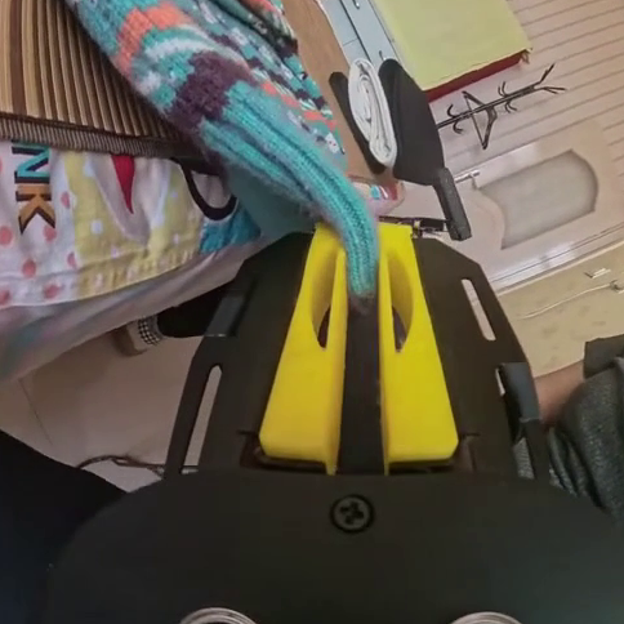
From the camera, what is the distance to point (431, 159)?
1095mm

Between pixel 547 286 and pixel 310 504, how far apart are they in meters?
2.109

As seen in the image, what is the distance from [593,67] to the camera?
2.027 meters

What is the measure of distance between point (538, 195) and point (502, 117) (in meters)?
0.734

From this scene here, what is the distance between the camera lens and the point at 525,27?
2.091 metres

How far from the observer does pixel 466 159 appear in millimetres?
2633

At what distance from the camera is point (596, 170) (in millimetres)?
2314

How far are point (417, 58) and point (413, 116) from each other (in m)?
1.816

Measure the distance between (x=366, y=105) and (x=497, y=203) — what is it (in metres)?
2.189

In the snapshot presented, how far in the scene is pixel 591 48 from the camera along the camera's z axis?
1.967 metres

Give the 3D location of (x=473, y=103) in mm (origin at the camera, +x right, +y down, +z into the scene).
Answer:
(1270, -1628, 2365)

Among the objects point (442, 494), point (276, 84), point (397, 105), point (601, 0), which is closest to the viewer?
point (442, 494)

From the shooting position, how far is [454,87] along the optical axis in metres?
2.356

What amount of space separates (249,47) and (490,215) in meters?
2.808

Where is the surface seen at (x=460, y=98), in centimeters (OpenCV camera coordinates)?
(117.9, -169.3, 240.8)

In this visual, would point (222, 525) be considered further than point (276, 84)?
No

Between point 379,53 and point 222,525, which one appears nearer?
point 222,525

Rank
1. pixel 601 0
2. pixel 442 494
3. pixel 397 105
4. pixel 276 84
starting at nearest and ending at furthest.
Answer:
pixel 442 494 → pixel 276 84 → pixel 397 105 → pixel 601 0

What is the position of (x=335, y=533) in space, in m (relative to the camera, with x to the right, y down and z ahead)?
(0.002, 0.034, 0.052)

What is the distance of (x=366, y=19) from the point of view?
6.991 feet

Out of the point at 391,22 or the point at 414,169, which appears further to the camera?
the point at 391,22

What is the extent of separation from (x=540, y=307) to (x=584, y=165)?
1.862 meters

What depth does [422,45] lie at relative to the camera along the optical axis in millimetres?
2164
